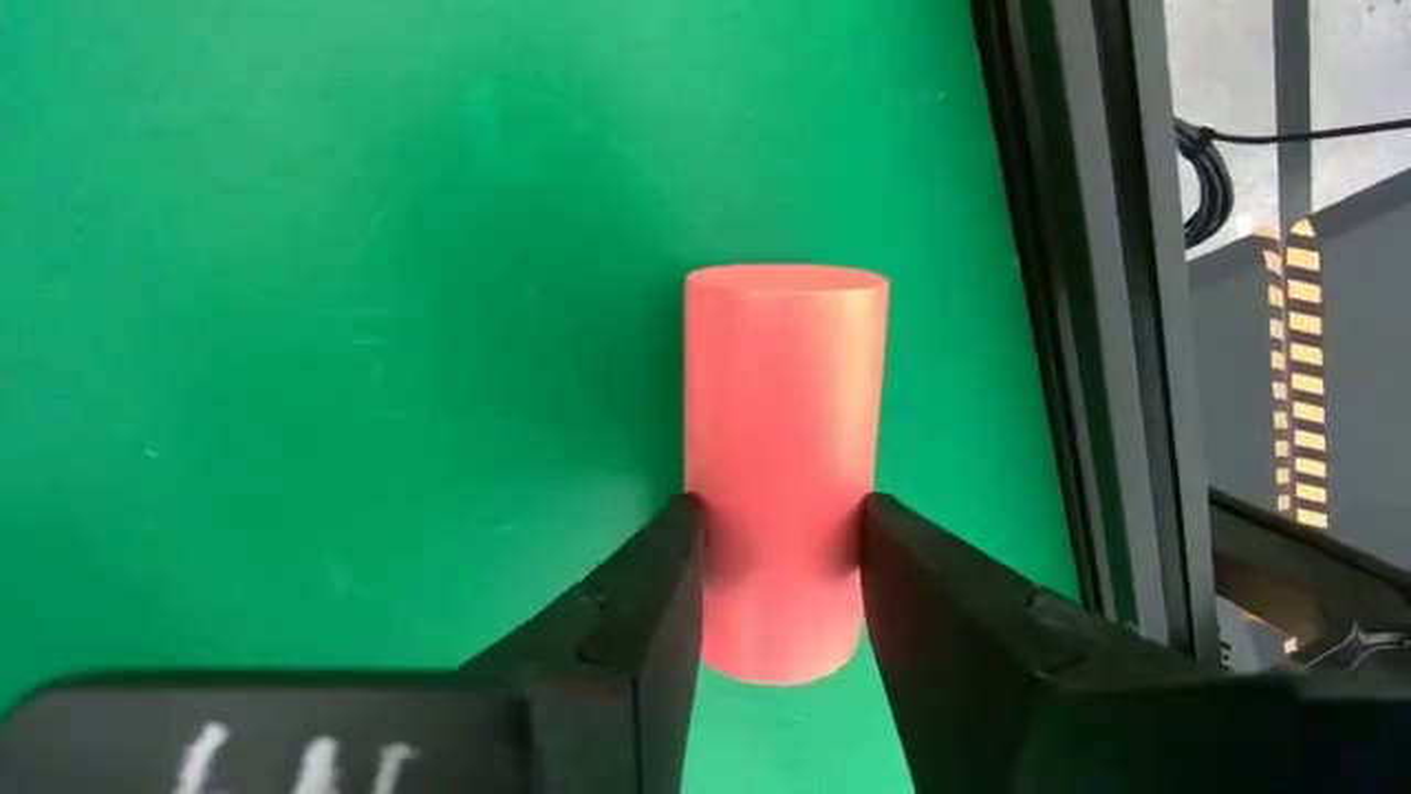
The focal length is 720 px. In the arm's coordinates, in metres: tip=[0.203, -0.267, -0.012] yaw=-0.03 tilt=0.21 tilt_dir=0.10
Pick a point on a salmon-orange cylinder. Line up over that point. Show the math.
Salmon-orange cylinder: at (785, 320)
Spot straight below the gripper: (781, 524)
Error right in the picture ≈ -0.004 m
Error up in the picture ≈ 0.035 m
Picture right, in the arm's axes = (cos(yaw), sin(yaw)) = (cos(-0.03), sin(-0.03)) = (1.000, -0.030)
Picture up, in the arm's axes = (-sin(yaw), cos(yaw)) = (0.030, 1.000)
Move = error right * picture right + error up * picture up = -0.004 * (1.000, -0.030) + 0.035 * (0.030, 1.000) = (-0.003, 0.035) m
New position = tip + move = (0.203, -0.267) + (-0.003, 0.035) = (0.200, -0.232) m
Length of the move = sqrt((-0.003)^2 + 0.035^2) = 0.035 m
Lined up already (within 0.02 m)? 0.035 >= 0.02, so no
